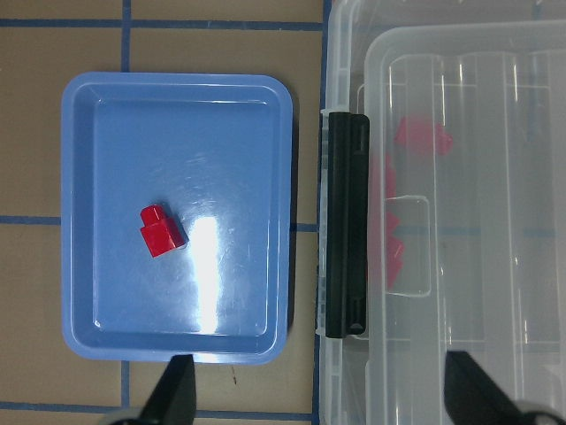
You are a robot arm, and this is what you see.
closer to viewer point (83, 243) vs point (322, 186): point (322, 186)
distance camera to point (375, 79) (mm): 342
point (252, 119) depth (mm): 495
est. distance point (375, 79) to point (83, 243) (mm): 386
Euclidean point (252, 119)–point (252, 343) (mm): 272
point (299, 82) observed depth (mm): 493
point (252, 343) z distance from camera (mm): 507
